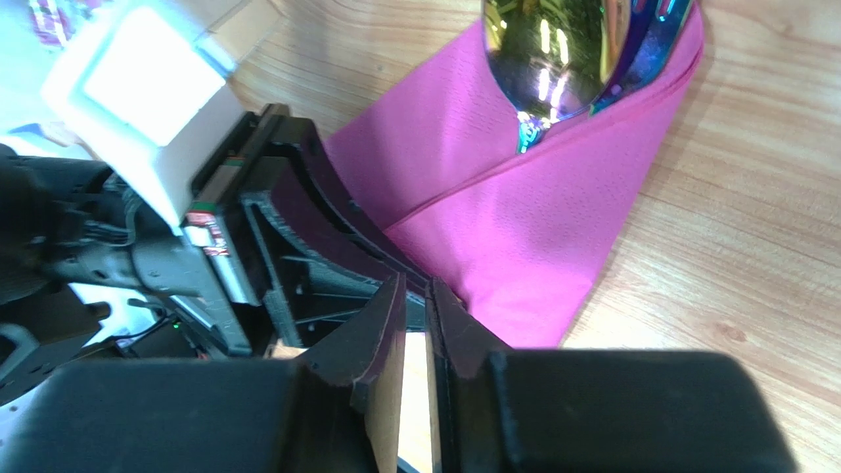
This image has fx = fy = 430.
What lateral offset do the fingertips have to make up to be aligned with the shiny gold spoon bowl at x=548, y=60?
That's 4 cm to the right.
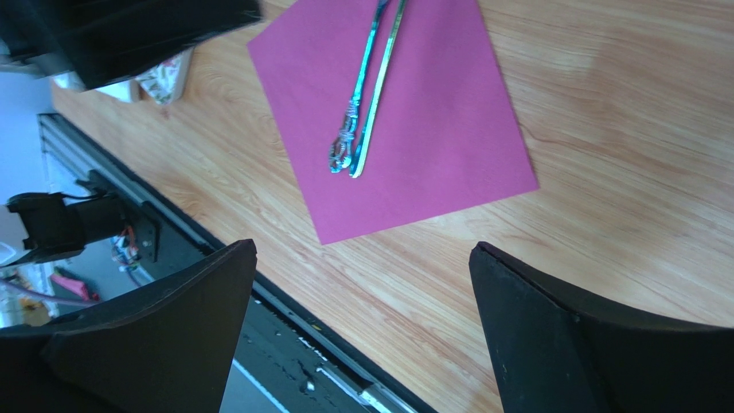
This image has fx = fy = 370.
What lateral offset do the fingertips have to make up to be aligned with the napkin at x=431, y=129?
That's 5 cm to the right.
